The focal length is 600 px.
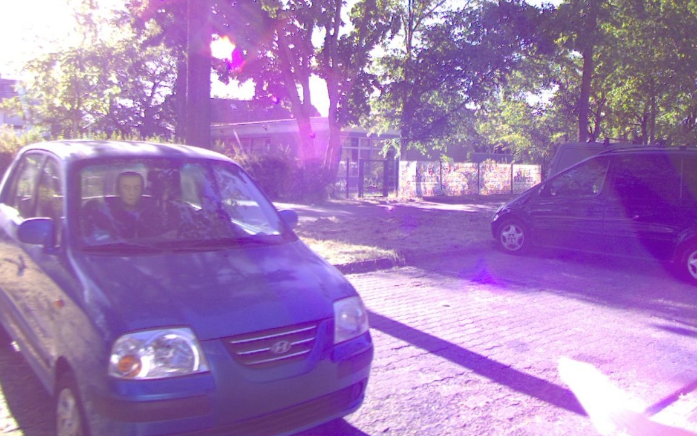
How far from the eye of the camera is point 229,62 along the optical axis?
22023 mm

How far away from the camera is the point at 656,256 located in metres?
8.48

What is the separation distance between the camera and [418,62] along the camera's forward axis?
23.2m

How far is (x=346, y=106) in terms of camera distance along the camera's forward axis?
73.9 ft

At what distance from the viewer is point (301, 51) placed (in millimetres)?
21323

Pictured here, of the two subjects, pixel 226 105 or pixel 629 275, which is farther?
pixel 226 105

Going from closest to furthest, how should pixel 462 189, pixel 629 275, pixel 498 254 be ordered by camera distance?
pixel 629 275, pixel 498 254, pixel 462 189

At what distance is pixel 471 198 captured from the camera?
23142mm

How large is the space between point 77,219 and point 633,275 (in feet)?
24.2

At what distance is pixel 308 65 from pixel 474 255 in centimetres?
1632

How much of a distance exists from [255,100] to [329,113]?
2.98 meters

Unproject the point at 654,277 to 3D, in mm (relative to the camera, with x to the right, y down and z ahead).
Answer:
(4173, 768, 8266)

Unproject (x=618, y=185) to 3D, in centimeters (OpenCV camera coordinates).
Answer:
(400, -46, 886)

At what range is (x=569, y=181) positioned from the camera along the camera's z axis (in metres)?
9.45

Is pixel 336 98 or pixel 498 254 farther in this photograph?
pixel 336 98

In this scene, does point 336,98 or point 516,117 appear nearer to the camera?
point 336,98

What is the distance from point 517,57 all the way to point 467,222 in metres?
12.3

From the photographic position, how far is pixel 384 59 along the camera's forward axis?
24.4 metres

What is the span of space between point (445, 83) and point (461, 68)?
5.25 ft

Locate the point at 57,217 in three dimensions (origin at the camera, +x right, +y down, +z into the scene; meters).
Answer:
(-1.88, -0.01, 3.91)

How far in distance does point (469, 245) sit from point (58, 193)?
282 inches

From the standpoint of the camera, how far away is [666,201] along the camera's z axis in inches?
326

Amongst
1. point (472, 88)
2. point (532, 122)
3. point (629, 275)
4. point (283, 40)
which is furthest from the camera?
point (532, 122)
